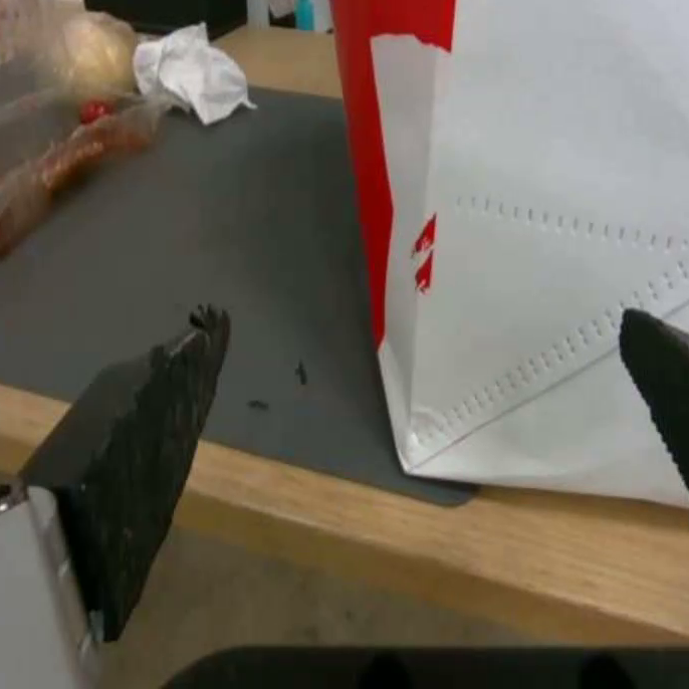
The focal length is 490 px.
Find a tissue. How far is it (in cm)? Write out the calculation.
Location: (178, 67)
Edge pixels: (146, 94), (234, 62)
Apparent size = √((234 − 146)² + (94 − 62)²) = 94 px
True size ≈ 9.1 cm
Distance = focal length × true size ÷ apparent size = 490 × 9.1 ÷ 94 = 47.4 cm
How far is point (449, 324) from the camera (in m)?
0.192
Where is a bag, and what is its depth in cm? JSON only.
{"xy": [587, 145], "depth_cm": 15.9}
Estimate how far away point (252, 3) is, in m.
0.806
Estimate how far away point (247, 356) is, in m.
0.270
